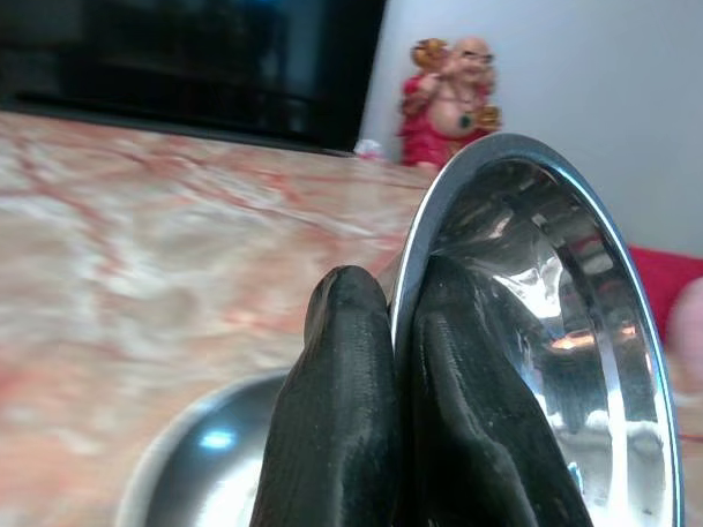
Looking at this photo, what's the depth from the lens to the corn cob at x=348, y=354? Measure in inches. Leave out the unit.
No corn cob visible.
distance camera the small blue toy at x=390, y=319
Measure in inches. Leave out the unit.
Not in frame.
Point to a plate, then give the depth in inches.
x=197, y=467, 9.2 inches
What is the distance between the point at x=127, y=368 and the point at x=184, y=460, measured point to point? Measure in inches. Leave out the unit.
4.2
